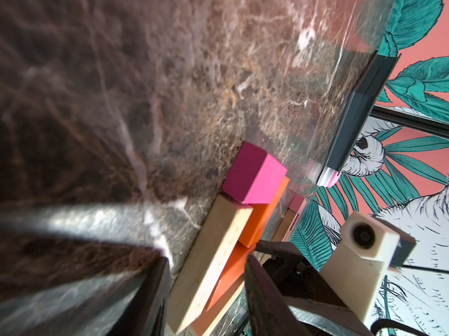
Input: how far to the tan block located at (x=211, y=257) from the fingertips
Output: Something like 13 mm.
